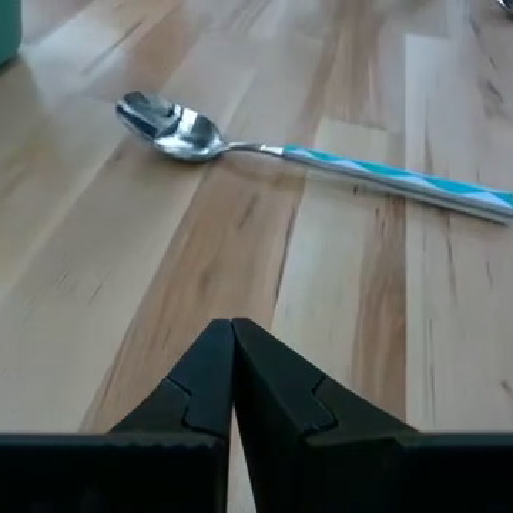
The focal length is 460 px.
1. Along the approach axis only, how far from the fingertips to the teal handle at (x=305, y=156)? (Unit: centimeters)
11.3 cm.
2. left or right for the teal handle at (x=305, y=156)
Right.
